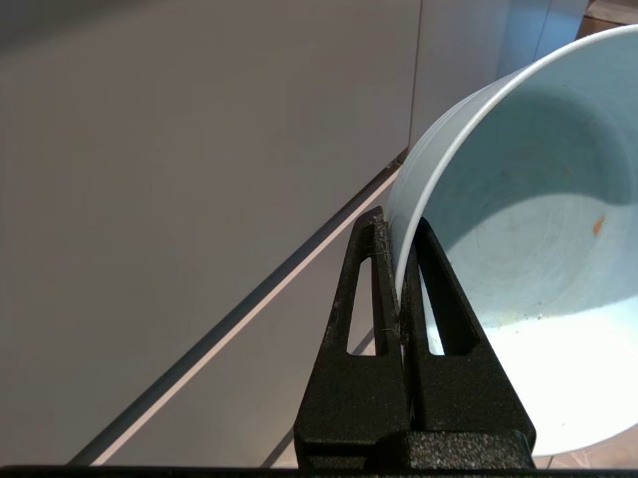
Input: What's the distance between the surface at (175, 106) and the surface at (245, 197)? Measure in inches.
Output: 3.9in
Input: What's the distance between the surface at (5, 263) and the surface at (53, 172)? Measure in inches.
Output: 2.0in
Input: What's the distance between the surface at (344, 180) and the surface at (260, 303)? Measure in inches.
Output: 6.0in
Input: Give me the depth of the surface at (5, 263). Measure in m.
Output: 0.231m
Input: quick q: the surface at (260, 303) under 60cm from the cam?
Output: Yes
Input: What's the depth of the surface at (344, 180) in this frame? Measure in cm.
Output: 46.0cm
